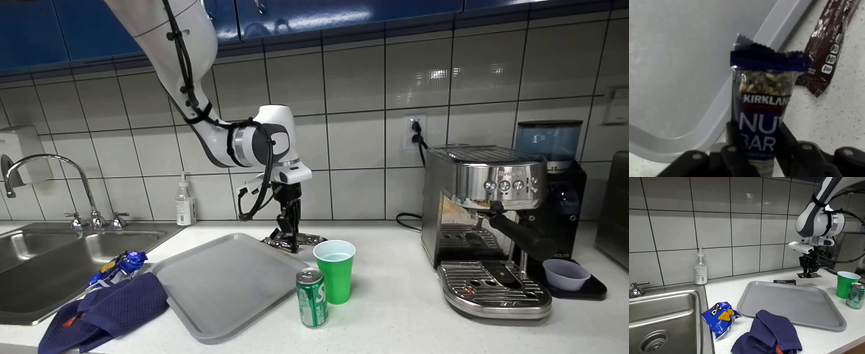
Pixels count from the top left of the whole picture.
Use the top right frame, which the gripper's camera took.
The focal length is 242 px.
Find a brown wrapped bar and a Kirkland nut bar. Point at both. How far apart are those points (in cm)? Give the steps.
Brown wrapped bar: at (828, 48), depth: about 19.9 cm
Kirkland nut bar: at (764, 91), depth: about 13.5 cm
Offset in the image plane: about 7.8 cm
Depth offset = 19.9 - 13.5 = 6.4 cm
Distance = sqrt(offset in the image plane^2 + depth offset^2) = sqrt(7.8^2 + 6.4^2) = 10.1 cm
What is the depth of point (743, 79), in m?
0.135
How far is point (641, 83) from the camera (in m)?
0.229
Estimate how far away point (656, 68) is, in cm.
22.4
